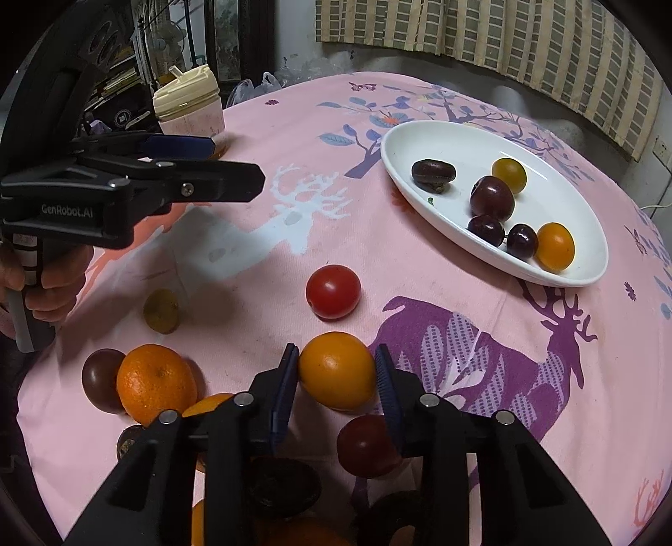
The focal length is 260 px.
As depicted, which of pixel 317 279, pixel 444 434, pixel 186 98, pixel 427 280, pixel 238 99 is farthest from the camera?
pixel 238 99

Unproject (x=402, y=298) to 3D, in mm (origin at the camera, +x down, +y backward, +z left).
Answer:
(8, -155, -39)

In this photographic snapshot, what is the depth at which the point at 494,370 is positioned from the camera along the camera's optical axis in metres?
0.13

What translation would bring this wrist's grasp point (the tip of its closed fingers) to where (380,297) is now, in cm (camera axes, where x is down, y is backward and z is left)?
(-2.9, -2.7, -2.5)

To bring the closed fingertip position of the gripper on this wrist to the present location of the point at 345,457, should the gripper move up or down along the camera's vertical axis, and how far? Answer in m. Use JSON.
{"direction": "down", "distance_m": 0.035}

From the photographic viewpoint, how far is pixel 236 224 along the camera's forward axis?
0.647 feet

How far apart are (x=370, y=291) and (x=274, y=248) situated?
2.97 inches

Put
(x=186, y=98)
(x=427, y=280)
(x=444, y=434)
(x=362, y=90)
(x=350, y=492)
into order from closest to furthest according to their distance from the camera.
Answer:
(x=444, y=434) < (x=350, y=492) < (x=427, y=280) < (x=186, y=98) < (x=362, y=90)

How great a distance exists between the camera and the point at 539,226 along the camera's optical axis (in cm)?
19.1

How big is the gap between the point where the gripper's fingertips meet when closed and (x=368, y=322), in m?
0.03

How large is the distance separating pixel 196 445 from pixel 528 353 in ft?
0.59

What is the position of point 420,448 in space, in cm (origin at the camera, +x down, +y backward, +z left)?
(4.9, -6.5, -2.5)

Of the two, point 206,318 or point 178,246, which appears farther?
point 178,246

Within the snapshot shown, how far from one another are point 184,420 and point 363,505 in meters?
0.09

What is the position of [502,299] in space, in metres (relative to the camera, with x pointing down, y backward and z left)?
(0.009, -0.150, -0.113)

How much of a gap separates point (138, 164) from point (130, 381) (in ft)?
0.31

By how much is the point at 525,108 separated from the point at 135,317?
1.16 metres

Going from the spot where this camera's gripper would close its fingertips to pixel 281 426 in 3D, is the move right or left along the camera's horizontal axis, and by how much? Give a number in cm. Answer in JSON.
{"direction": "left", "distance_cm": 2.0}

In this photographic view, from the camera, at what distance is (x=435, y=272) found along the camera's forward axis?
165 millimetres

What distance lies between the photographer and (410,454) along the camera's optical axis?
6.5 cm

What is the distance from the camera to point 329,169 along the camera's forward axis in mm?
238

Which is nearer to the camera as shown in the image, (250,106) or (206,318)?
(206,318)

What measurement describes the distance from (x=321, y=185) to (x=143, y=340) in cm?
19.5

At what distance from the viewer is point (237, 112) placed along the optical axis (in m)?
0.35

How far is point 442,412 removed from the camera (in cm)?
7.0

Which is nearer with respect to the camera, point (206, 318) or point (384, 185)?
point (206, 318)

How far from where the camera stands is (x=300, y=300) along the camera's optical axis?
0.16 m
